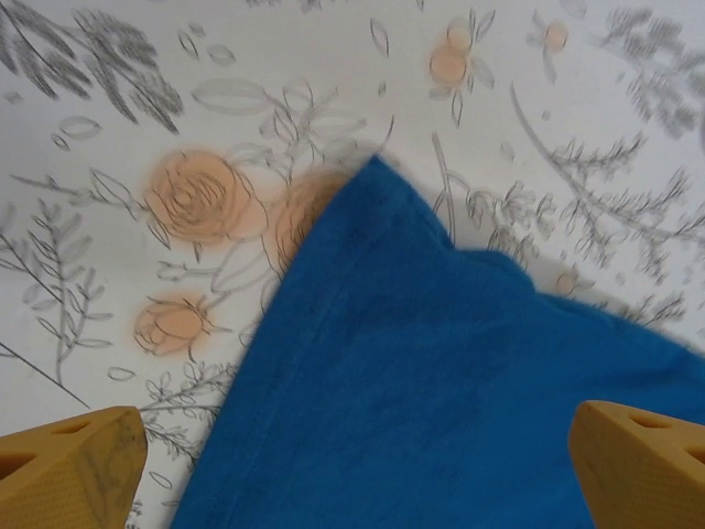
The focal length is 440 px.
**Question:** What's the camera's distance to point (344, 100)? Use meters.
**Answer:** That's 0.132 m.

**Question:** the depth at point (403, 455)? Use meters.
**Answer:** Close to 0.159 m.

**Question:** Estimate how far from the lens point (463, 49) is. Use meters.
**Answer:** Close to 0.139 m.

